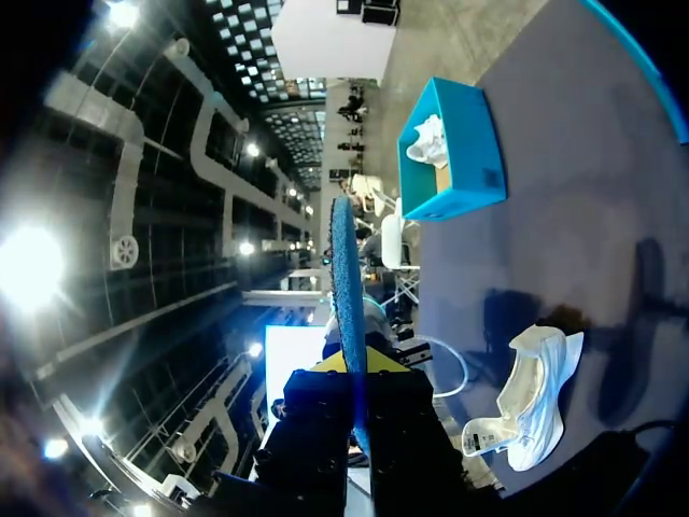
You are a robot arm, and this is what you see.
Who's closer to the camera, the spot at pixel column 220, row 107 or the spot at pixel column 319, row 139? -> The spot at pixel column 220, row 107.
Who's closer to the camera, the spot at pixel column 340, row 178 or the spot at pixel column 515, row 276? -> The spot at pixel column 515, row 276.
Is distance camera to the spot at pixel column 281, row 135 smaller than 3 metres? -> No.
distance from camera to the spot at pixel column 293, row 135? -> 6.57 metres.
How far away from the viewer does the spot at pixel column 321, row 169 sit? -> 6.92 metres.
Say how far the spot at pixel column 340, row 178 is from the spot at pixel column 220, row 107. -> 4.40 metres.
